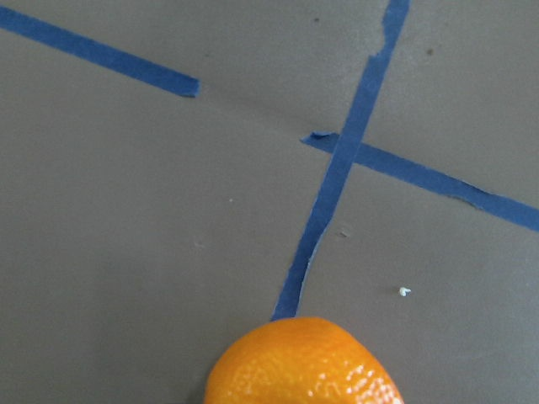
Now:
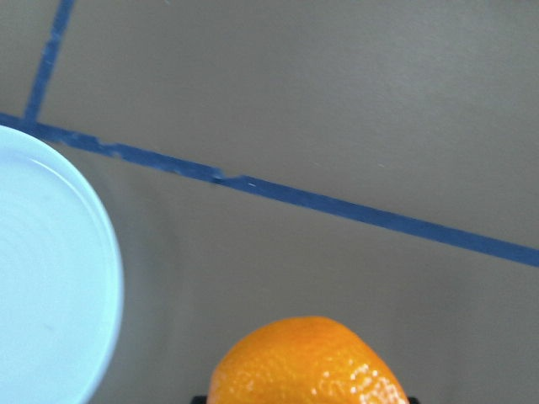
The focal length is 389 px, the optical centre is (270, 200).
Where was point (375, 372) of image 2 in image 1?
moved
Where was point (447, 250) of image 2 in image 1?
[54, 58]
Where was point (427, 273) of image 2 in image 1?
[23, 84]
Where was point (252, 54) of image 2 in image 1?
out of view
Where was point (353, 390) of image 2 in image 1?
moved
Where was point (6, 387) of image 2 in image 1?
out of view
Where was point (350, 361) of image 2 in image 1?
moved
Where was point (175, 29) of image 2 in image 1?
out of view
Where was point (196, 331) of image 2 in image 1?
out of view
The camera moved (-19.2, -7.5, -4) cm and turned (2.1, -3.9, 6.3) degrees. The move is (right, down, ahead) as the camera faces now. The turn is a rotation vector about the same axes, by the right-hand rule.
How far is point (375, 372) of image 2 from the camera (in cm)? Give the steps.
In image 1: it moved, so can't triangulate
Depth ≈ 15.0 cm
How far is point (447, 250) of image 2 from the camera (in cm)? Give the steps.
In image 1: (54, 58)
Lens distortion: small
With the camera's turn undone = (54, 58) rotated by (-2.1, 3.9, -6.3) degrees = (77, 100)
Disparity in x = 77 - 447 = -370 px
Pixels from centre = 77 - 270 = -193 px
Depth = (focal length * move right - pixels from centre * move ahead) / disparity = (389 * (-19.2) - (-193) * (-4)) / (-370) = (-7468.8 - 772) / (-370) = -8240.8 / (-370) = 22.3 cm
